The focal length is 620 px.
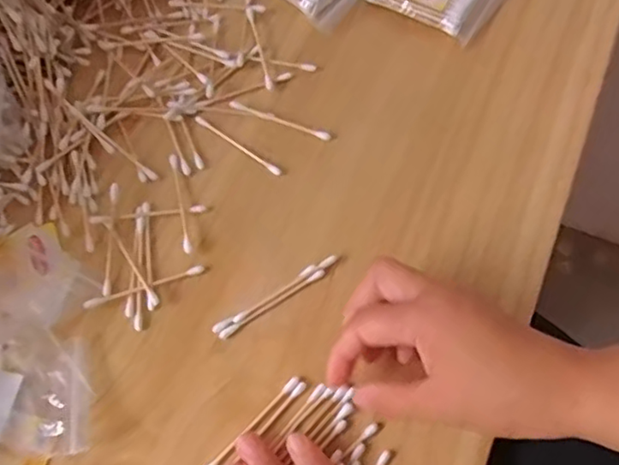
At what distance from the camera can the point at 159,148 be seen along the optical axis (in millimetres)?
412

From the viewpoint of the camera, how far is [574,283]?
3.166 feet

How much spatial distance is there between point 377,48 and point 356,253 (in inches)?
6.25

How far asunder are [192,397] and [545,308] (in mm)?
761

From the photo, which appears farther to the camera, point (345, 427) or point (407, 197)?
point (407, 197)

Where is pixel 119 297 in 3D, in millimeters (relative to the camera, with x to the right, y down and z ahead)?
(-114, 39, 369)

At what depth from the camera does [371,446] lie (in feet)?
1.101

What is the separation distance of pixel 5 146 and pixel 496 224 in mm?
323

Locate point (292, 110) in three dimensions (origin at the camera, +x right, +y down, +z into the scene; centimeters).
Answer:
(-1.2, -8.4, 42.6)

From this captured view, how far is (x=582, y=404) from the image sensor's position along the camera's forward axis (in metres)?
0.264

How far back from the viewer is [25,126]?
1.360 feet

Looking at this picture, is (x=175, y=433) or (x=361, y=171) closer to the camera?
(x=175, y=433)

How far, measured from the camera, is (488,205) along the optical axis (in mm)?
404

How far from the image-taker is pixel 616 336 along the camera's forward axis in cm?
95.1

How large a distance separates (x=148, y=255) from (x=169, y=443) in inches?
4.40

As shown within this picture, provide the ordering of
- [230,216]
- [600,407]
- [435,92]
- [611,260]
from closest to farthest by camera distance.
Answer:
[600,407], [230,216], [435,92], [611,260]

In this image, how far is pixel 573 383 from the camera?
26.6cm

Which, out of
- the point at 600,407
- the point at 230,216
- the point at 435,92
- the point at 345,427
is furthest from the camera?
the point at 435,92

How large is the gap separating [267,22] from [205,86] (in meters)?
0.080

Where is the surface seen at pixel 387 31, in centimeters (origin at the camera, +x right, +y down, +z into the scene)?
(5.6, -14.5, 44.8)

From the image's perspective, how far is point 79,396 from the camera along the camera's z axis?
13.58 inches

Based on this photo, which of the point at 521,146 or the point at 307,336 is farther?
the point at 521,146

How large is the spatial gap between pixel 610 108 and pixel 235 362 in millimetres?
654
